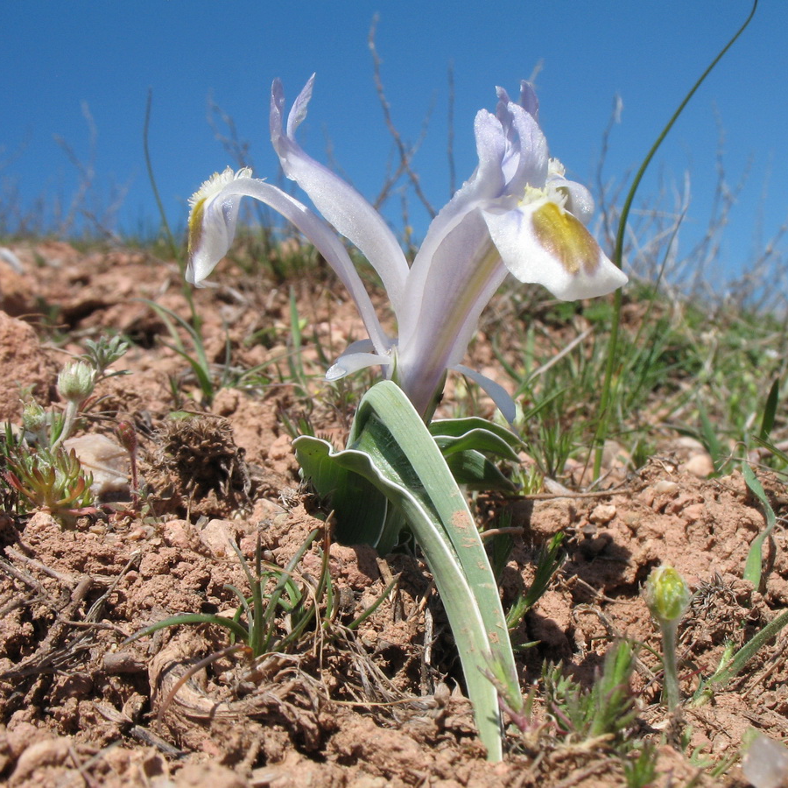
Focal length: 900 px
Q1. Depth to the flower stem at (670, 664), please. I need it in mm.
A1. 123 millimetres

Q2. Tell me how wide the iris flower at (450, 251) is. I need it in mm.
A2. 62 millimetres

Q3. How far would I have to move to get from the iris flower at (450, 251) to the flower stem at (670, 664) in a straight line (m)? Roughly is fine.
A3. 0.07 metres

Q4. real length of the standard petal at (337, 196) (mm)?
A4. 40 millimetres

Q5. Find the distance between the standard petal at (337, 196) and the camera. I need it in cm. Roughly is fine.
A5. 14 centimetres

